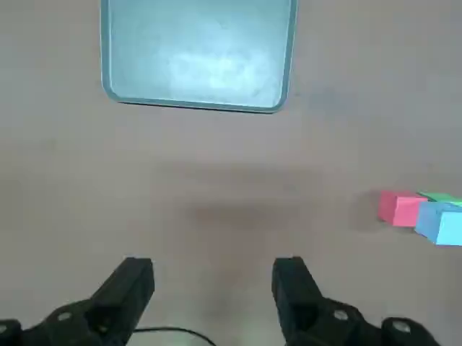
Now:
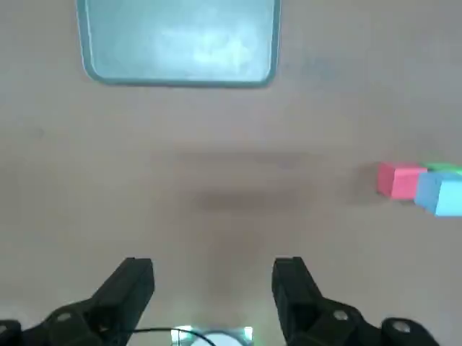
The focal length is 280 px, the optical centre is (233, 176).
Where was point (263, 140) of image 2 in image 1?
[270, 164]
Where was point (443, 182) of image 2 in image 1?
[444, 213]
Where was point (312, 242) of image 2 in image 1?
[313, 266]
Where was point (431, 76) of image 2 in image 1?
[431, 112]
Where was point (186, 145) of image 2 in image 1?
[195, 165]
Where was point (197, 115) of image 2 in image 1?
[208, 137]
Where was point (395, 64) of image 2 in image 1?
[398, 98]
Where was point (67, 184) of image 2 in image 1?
[74, 198]
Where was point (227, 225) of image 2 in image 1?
[230, 246]
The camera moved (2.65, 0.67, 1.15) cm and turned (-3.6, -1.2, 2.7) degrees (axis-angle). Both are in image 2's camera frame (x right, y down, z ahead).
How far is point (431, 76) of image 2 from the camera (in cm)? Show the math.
In image 1: (431, 112)
Lens distortion: small
Corrected for the turn = (431, 112) rotated by (3.6, 1.2, -2.7) degrees = (440, 82)
Shift in x = 440 - 431 = 9 px, too small to triangulate
Depth ≈ 51.8 cm
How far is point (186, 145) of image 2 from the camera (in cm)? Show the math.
In image 1: (195, 165)
Lens distortion: small
Corrected for the turn = (195, 165) rotated by (3.6, 1.2, -2.7) degrees = (200, 149)
Shift in x = 200 - 186 = 14 px
Pixels from centre = 200 - 233 = -33 px
Depth = (focal length · move right - pixels from centre · move ahead) / shift = (280 · 2.65 - (-33) · 1.15) / 14 = (742 - (-37.95)) / 14 = 779.95 / 14 = 55.7 cm
